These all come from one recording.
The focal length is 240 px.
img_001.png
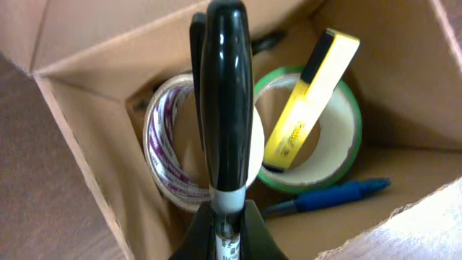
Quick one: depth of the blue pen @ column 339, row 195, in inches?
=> 5.7
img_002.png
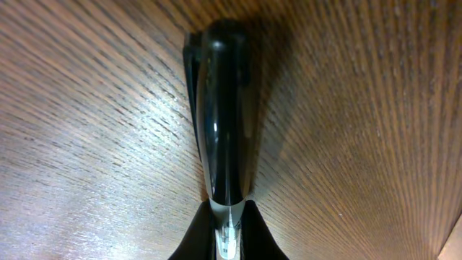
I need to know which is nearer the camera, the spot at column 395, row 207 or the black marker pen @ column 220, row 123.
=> black marker pen @ column 220, row 123
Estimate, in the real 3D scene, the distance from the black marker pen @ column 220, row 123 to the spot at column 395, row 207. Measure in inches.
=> 4.1
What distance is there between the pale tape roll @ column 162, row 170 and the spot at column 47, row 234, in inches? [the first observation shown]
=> 4.5
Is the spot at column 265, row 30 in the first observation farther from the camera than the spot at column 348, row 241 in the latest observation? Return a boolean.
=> True
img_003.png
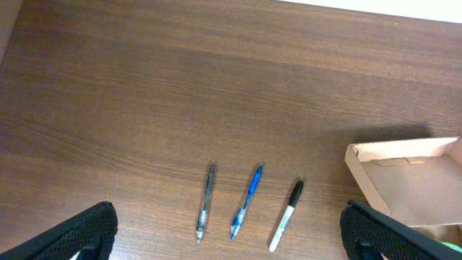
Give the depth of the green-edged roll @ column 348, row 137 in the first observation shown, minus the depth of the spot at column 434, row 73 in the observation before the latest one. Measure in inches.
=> 4.7
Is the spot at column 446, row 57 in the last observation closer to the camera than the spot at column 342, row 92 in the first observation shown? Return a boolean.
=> False
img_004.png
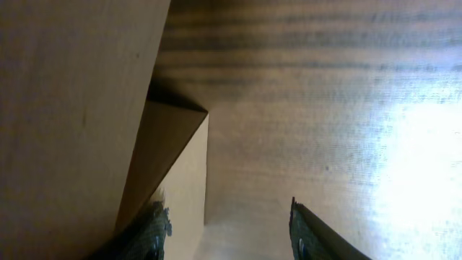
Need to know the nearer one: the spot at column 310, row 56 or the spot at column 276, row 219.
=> spot at column 310, row 56
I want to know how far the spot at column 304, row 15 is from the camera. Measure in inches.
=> 3.9
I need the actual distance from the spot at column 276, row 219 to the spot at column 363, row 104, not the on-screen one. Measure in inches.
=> 4.5
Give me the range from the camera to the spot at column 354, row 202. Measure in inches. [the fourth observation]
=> 5.9
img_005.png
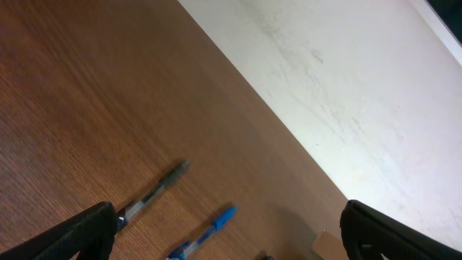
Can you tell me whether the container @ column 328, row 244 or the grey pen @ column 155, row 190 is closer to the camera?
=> grey pen
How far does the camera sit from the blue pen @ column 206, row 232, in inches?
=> 10.6
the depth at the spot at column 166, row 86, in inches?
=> 14.8
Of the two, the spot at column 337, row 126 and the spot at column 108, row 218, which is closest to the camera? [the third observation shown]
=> spot at column 108, row 218
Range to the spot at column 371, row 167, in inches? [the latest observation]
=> 23.9
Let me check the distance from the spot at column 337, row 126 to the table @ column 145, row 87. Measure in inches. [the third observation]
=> 15.7
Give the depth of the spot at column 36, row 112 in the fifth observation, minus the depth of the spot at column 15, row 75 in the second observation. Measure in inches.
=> 6.8
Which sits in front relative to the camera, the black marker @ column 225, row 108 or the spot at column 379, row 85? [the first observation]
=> black marker @ column 225, row 108
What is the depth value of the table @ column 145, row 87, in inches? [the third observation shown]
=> 19.3
